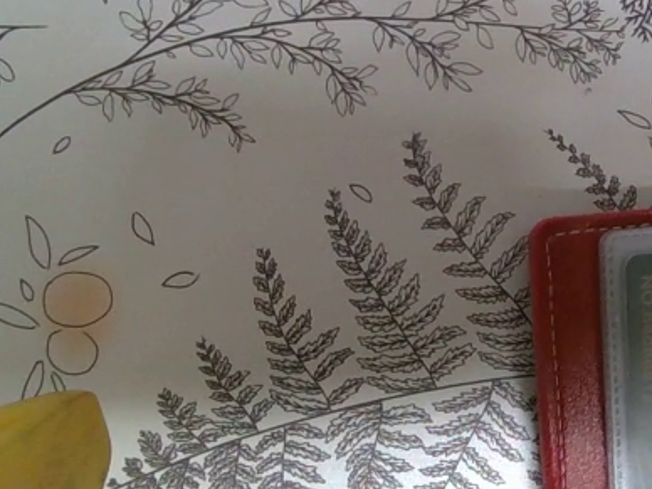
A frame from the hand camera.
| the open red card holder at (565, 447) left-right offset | 27 mm to the right |
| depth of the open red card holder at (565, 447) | 129 mm |
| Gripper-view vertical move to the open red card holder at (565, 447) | down |
